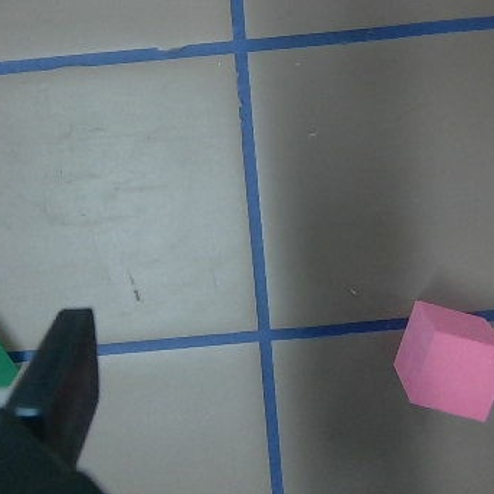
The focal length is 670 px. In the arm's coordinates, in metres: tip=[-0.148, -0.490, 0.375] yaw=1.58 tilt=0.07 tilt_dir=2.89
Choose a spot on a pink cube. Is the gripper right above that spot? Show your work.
Pink cube: at (447, 359)
Spot straight below the gripper: (267, 137)
Error right in the image ≈ 0.129 m
Error up in the image ≈ -0.158 m
Image right, in the arm's axes = (cos(yaw), sin(yaw)) = (cos(1.58), sin(1.58)) = (-0.009, 1.000)
Image up, in the arm's axes = (-sin(yaw), cos(yaw)) = (-1.000, -0.009)
Move = error right × image right + error up × image up = 0.129 × (-0.009, 1.000) + (-0.158) × (-1.000, -0.009) = (0.157, 0.130) m
New position = tip + move = (-0.148, -0.490) + (0.157, 0.130) = (0.009, -0.360) m
Distance to move = √(0.157² + 0.130²) = 0.204 m
Lined up (within 0.02 m)? 0.204 ≥ 0.02, so no
